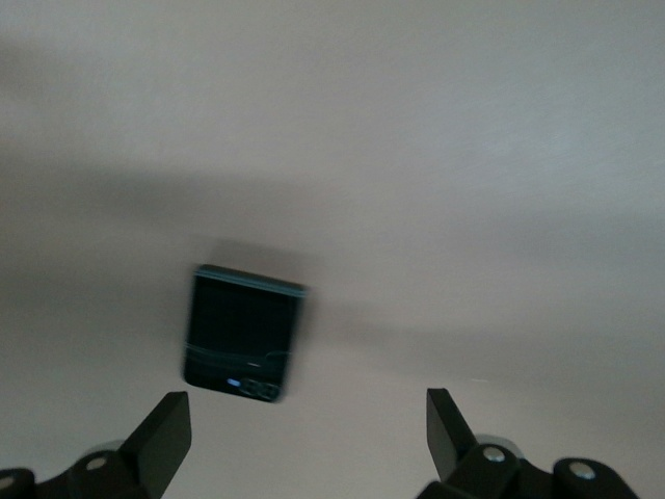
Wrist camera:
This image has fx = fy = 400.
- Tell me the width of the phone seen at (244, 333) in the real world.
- Around 6.9 centimetres across.
